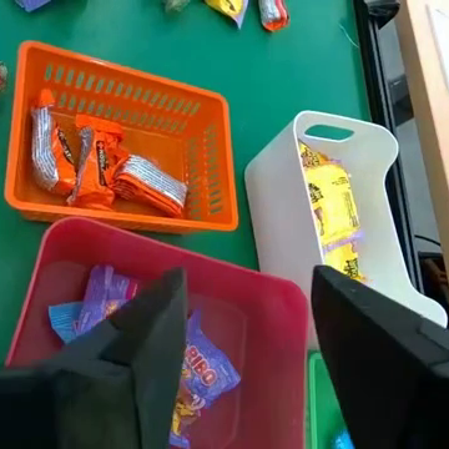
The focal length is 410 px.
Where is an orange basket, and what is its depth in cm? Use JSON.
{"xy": [173, 116], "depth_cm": 32.8}
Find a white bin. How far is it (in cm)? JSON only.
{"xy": [283, 223], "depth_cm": 32.8}
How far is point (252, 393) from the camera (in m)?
0.303
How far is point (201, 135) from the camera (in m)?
0.334
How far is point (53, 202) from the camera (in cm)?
28.5
